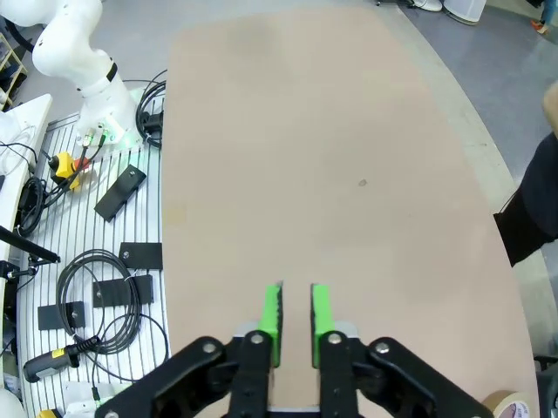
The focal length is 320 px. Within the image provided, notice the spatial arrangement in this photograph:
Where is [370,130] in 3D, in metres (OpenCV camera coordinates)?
(0.173, -0.169, 0.568)

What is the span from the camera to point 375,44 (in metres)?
0.684

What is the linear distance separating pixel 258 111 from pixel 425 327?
49.6 cm

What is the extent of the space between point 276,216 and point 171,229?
17.9 cm

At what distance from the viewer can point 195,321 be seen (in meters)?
0.443

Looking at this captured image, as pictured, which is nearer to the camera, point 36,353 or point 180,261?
point 180,261

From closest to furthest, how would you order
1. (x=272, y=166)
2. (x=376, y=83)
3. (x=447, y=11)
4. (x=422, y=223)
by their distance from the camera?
(x=422, y=223)
(x=272, y=166)
(x=376, y=83)
(x=447, y=11)

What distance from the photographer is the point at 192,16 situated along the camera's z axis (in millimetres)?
2198

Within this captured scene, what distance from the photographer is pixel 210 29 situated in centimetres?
73.9

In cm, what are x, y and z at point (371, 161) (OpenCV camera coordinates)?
(16.6, -10.1, 54.0)

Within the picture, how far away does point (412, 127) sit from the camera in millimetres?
570

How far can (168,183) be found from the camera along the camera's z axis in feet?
1.770

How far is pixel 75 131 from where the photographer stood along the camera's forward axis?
0.798 metres

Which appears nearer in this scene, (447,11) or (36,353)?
(36,353)

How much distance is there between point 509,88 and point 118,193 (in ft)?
8.810

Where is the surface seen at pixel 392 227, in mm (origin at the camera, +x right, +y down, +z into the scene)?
(185, 17, 489)

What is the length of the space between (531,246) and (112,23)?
3.477 meters

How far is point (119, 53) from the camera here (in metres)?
2.048

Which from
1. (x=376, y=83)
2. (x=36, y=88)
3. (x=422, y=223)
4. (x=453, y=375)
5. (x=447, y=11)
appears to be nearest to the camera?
(x=453, y=375)

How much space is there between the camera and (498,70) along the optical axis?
1.921 metres

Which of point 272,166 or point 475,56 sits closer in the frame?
point 272,166

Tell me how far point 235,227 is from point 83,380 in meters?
0.497

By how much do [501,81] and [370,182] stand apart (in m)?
2.345
